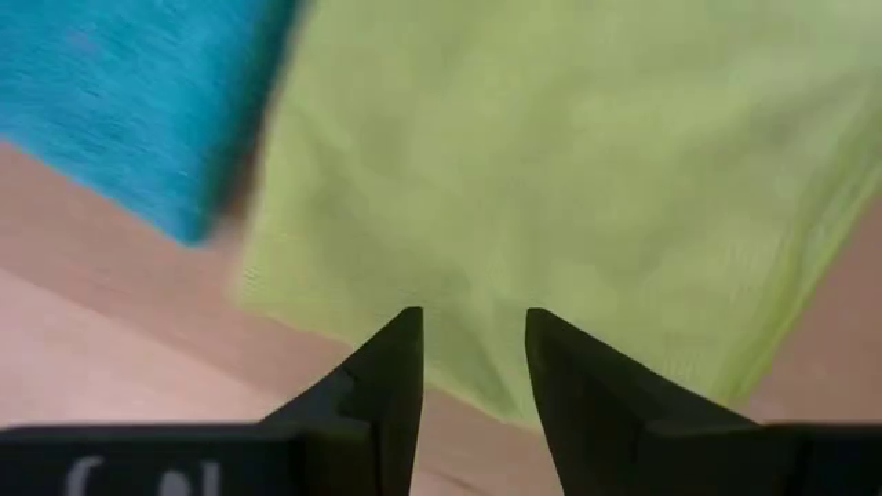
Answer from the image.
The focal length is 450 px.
Depth-wise, along the approach, the lime green towel at (579, 166) lies in front of the fingers by thirty-five millimetres.
Aligning the claw with the lime green towel at (579, 166) in the gripper frame takes thirty millimetres right and thirty-two millimetres up.
